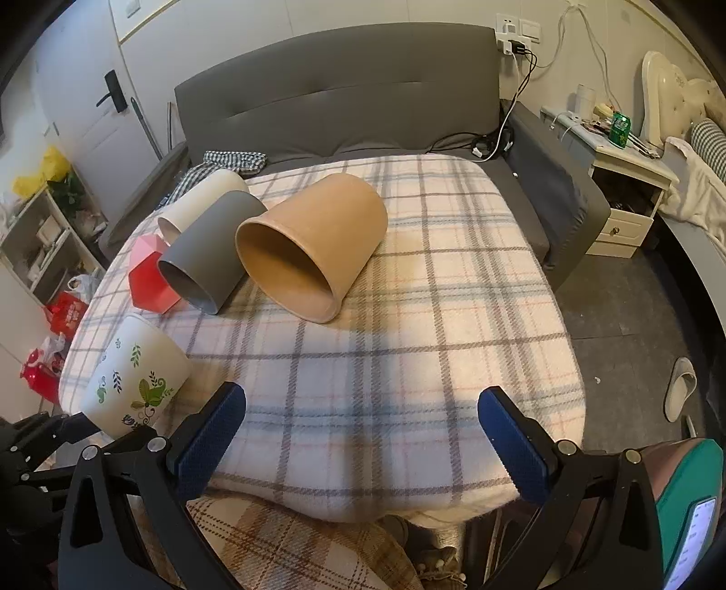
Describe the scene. Several cups and a red and pink object lie on a cloth-covered table in a living space, with black gripper fingers in the foreground. A grey sofa stands behind the table. A small nightstand is on the right, and there is a door and a shelf on the left.
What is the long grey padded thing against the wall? A sofa
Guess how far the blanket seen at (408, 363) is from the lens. Approx. 7.0 in
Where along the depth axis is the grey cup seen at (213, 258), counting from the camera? Approx. 7.5 in
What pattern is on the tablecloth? Plaid
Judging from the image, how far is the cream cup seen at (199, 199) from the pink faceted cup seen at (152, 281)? Approx. 3.9 in
